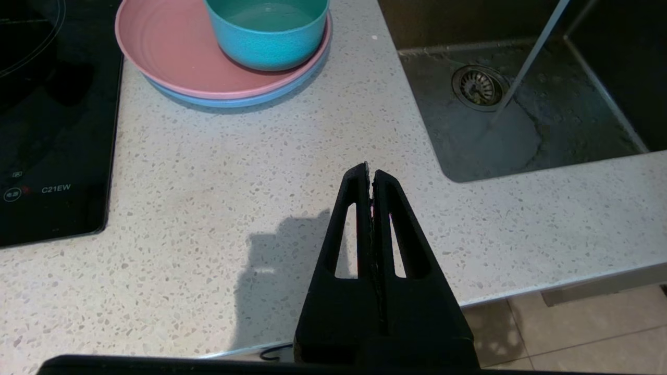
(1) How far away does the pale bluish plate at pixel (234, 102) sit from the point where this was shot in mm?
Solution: ~309 mm
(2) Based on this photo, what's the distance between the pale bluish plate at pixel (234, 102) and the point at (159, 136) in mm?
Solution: ~76 mm
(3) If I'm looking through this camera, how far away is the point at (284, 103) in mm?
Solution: ~339 mm
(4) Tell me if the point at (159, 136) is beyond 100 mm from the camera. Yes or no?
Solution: yes
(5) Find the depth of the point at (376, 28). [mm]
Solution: ~394 mm
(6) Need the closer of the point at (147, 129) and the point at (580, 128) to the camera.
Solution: the point at (147, 129)
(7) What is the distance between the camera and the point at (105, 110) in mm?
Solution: ~317 mm
